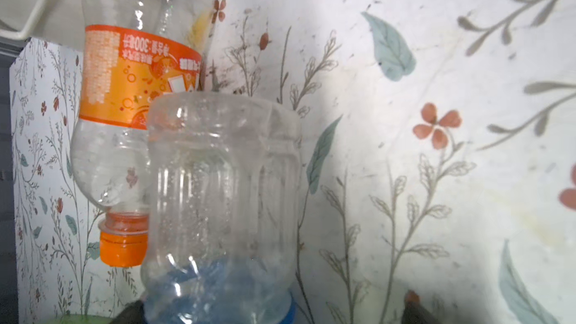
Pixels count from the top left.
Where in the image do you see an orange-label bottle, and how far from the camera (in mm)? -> (132, 74), 127 mm
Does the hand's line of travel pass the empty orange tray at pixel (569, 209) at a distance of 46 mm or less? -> I don't see any empty orange tray in this image.
